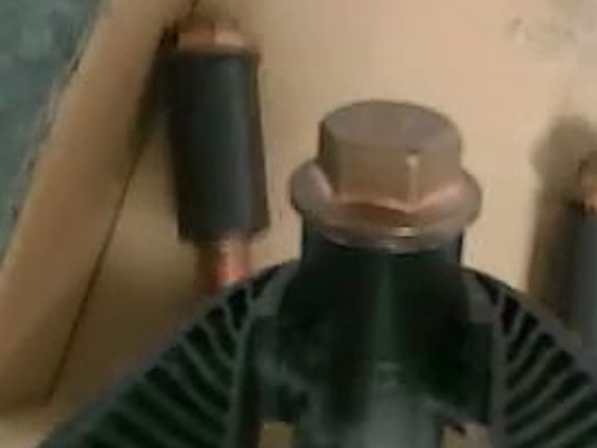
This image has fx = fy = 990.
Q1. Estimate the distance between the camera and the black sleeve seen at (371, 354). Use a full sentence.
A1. The black sleeve seen at (371, 354) appears at a camera distance of 0.106 m.

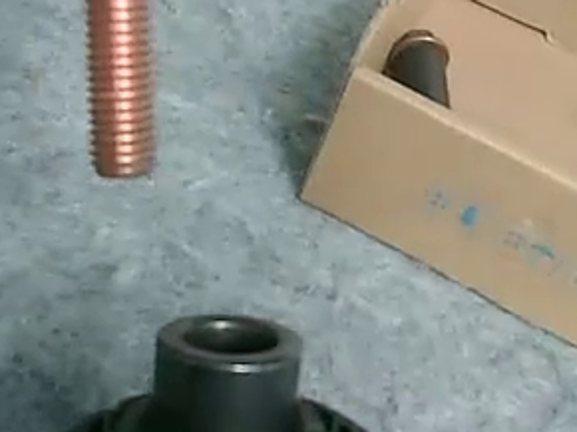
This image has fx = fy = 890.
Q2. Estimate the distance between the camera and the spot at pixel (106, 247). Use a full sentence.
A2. The spot at pixel (106, 247) appears at a camera distance of 0.240 m.

